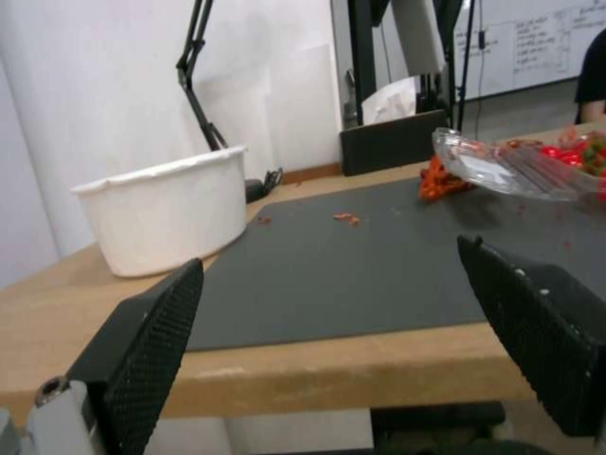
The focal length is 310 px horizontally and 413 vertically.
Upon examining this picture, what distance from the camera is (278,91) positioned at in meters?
0.77

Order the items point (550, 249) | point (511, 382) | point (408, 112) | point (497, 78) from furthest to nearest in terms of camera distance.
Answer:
point (497, 78), point (408, 112), point (550, 249), point (511, 382)

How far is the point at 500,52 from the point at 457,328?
8.963ft

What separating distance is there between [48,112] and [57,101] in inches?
1.60

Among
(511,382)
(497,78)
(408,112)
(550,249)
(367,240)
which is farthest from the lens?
(497,78)

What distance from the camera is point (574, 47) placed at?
222.5 centimetres

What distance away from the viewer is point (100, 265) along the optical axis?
0.47 meters

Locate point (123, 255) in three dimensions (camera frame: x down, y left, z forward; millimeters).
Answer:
(22, 215, 365)

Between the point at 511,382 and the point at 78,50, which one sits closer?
the point at 511,382

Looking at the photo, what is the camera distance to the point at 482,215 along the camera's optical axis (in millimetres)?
331

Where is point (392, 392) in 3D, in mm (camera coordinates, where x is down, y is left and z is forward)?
(69, -51, 174)

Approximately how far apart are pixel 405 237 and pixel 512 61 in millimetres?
2648

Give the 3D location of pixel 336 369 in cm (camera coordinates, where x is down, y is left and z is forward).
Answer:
(6.0, -2.0, 17.8)

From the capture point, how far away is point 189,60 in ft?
2.29

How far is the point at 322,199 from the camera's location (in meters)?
0.55

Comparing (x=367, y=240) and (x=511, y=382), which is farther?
(x=367, y=240)

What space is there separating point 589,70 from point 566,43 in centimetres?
88.8

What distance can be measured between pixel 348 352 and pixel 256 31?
736 millimetres

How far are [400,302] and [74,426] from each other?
19.6cm

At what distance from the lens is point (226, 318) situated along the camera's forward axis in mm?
248

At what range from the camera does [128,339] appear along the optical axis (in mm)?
79

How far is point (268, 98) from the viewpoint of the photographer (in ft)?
2.62

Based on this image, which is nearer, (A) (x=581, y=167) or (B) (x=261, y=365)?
(B) (x=261, y=365)
